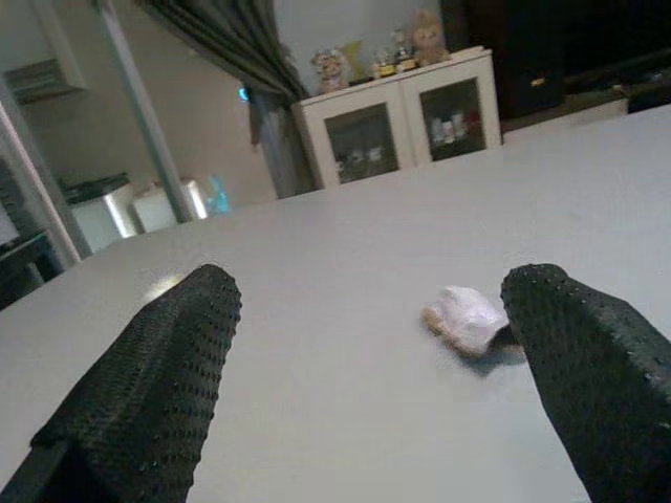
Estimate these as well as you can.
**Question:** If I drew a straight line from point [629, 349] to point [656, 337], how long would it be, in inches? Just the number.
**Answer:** 0.4

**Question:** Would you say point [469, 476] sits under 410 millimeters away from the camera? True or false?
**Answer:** true

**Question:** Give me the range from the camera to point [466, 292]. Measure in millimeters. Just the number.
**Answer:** 294

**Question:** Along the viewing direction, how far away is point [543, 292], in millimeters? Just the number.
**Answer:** 88

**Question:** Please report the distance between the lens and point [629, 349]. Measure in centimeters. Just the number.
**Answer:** 6.5

